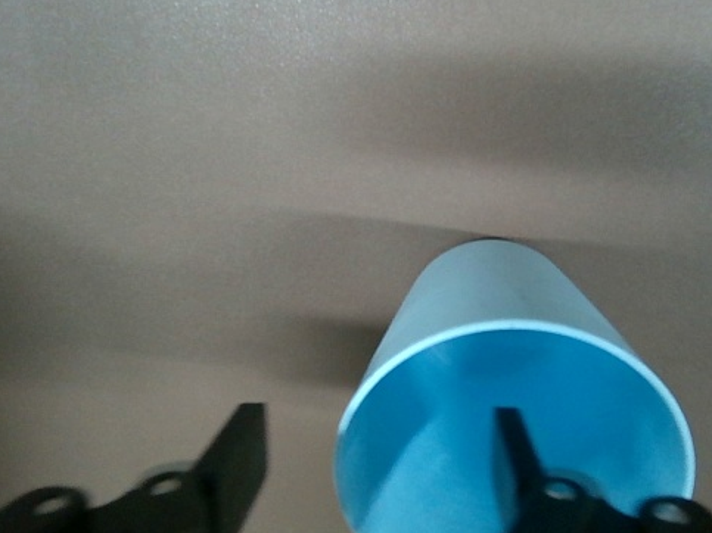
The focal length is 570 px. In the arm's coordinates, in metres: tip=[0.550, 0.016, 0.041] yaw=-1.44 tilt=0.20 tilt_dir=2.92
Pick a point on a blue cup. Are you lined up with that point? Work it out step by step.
Blue cup: at (425, 464)
Where the gripper would land: (378, 451)
Offset right in the picture ≈ 0.013 m
Offset up in the picture ≈ -0.006 m
Picture right, in the arm's axes = (cos(yaw), sin(yaw)) = (cos(-1.44), sin(-1.44)) = (0.130, -0.991)
Picture up, in the arm's axes = (-sin(yaw), cos(yaw)) = (0.991, 0.130)
Move = offset right × picture right + offset up × picture up = 0.013 × (0.130, -0.991) + (-0.006) × (0.991, 0.130) = (-0.004, -0.014) m
New position = tip + move = (0.550, 0.016) + (-0.004, -0.014) = (0.546, 0.002) m
Length of the move = √((-0.004)² + (-0.014)²) = 0.015 m
Lined up (within 0.02 m)? 0.015 < 0.02, so yes
